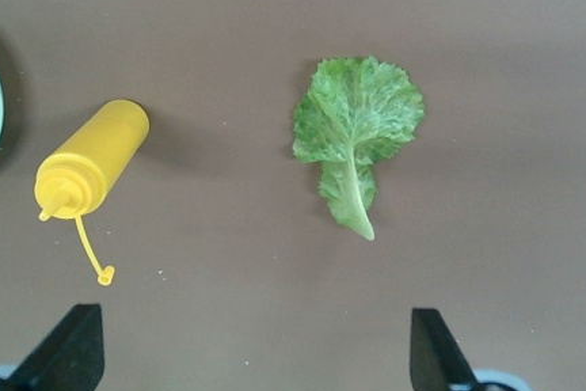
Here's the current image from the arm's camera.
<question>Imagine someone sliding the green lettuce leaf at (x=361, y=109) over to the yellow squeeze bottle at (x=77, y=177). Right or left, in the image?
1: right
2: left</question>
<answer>2</answer>
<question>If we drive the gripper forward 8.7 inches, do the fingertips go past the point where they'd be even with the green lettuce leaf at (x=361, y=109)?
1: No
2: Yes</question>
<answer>1</answer>
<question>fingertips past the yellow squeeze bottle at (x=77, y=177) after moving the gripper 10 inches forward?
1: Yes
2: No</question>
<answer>1</answer>
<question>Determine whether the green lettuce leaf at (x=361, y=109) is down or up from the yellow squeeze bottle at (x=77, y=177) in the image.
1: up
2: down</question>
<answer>1</answer>
